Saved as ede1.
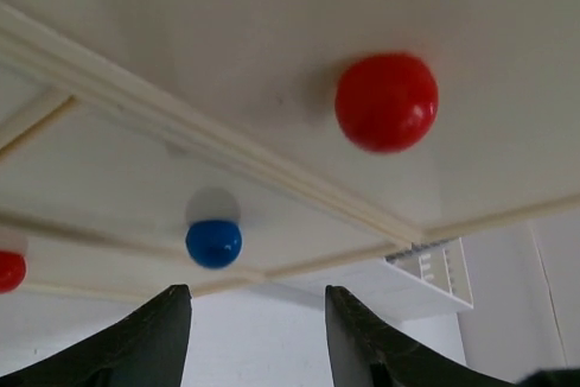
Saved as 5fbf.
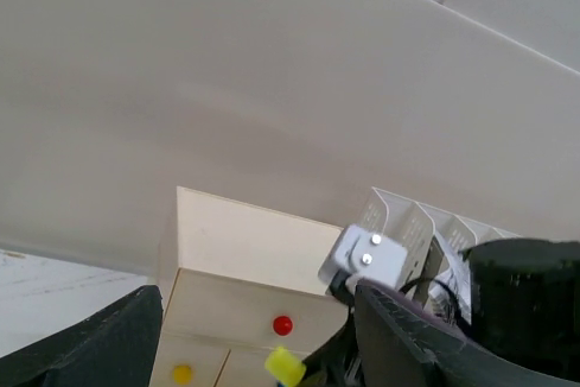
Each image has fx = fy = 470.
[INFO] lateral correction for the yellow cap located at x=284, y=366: right
